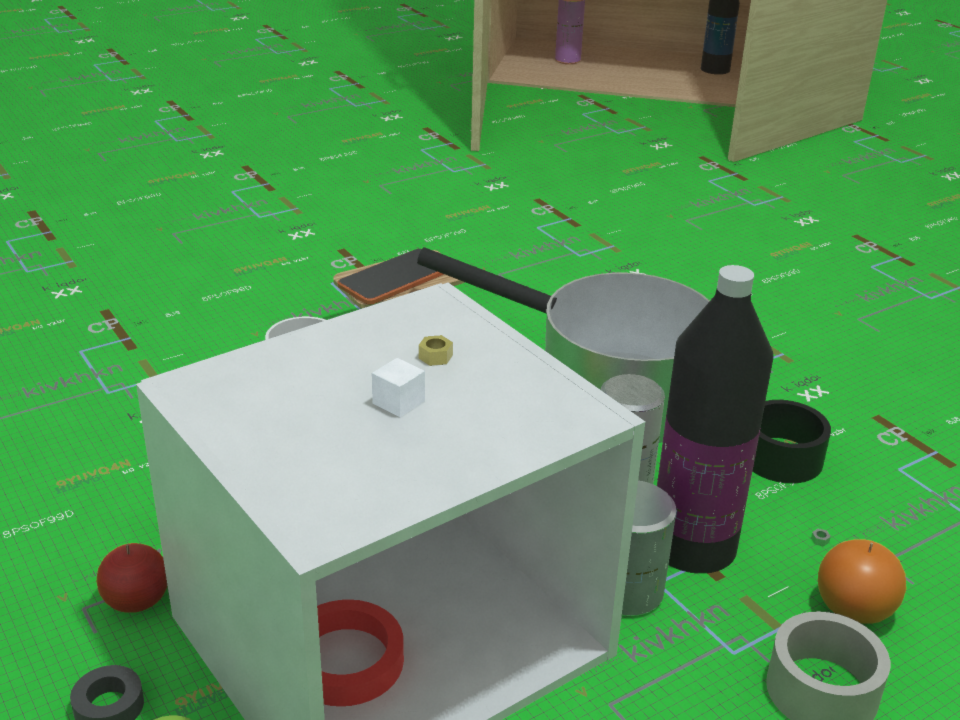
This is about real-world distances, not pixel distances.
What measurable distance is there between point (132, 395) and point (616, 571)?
66.9cm

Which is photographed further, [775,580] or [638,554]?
[775,580]

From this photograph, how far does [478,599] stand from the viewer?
1112 mm

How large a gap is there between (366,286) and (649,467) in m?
0.437

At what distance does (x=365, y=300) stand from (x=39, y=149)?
2.885ft

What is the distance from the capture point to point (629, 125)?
7.119ft

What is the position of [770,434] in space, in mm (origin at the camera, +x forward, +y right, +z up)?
(1357, 332, -85)

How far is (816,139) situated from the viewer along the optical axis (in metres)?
2.135

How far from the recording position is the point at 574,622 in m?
1.090

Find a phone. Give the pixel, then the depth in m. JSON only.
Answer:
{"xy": [387, 278], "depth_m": 1.481}

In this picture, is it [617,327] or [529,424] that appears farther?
[617,327]

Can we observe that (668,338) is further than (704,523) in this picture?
Yes

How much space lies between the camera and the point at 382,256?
1.712 metres

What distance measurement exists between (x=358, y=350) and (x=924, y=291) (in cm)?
98.1

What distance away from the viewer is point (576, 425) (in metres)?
0.927

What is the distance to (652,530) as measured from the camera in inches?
41.57

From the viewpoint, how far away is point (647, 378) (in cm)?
123.6

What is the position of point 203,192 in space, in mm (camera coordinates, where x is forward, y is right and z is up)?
(1880, -438, 266)
